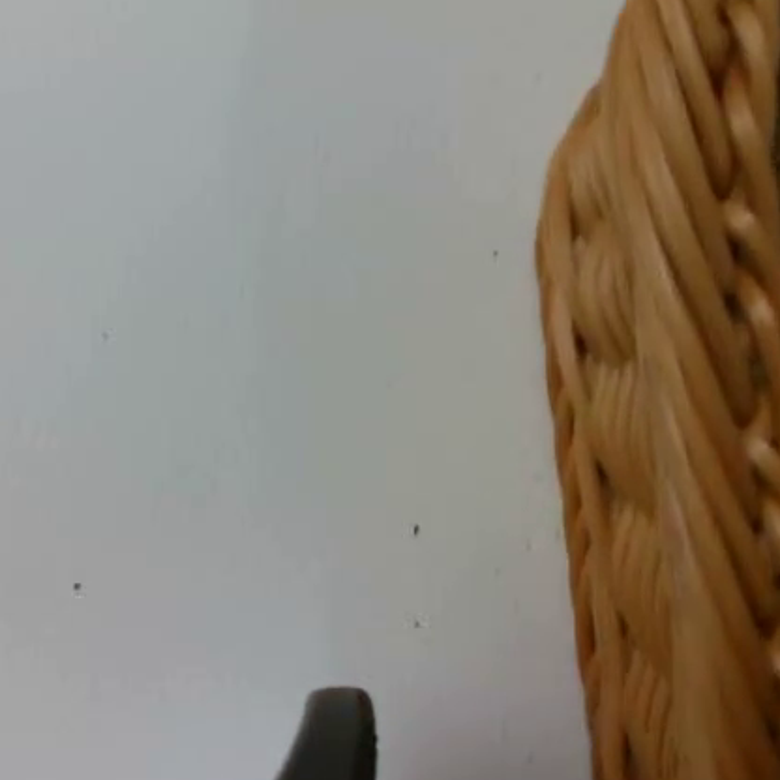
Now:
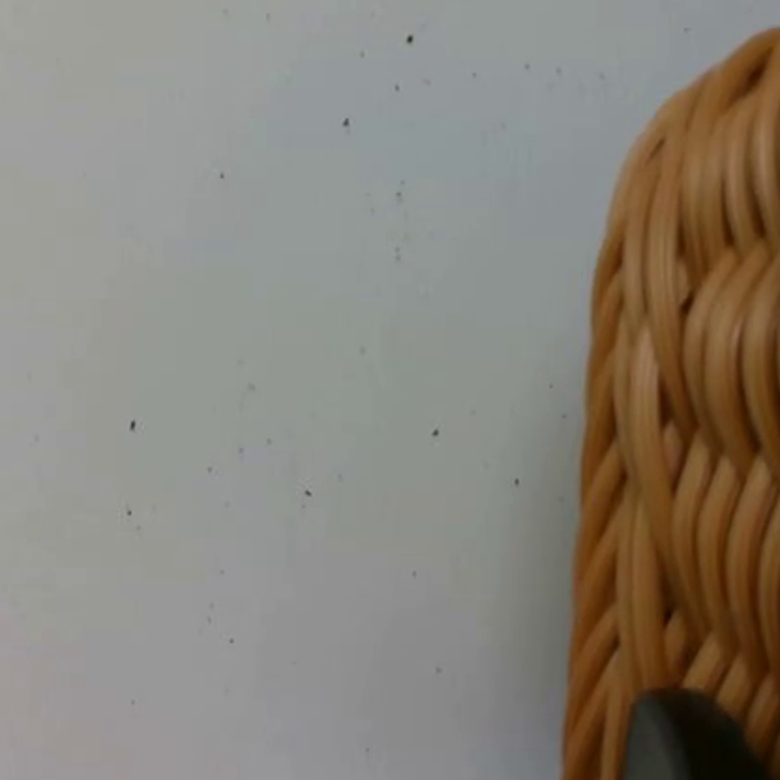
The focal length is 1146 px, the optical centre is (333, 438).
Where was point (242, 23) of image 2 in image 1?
[530, 75]
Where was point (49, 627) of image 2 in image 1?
hidden
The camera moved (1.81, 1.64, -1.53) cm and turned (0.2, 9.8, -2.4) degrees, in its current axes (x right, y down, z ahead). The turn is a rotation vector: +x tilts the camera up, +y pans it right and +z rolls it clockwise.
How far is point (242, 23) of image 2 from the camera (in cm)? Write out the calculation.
Match in image 1: (530, 75)
Lens distortion: small
Without the rotation = (530, 75) rotated by (-0.2, -9.8, 2.4) degrees = (347, 89)
Disparity in x = 347 - 242 = 105 px
Pixels from centre = 347 - 333 = 14 px
Depth = (focal length × move right - pixels from centre × move ahead) / disparity = (1146 × 1.81 - 14 × (-1.53)) / 105 = (2074.26 - (-21.42)) / 105 = 2095.68 / 105 = 20.0 cm
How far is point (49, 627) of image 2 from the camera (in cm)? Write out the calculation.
Match in image 1: hidden, so can't triangulate
Depth ≈ 18.8 cm
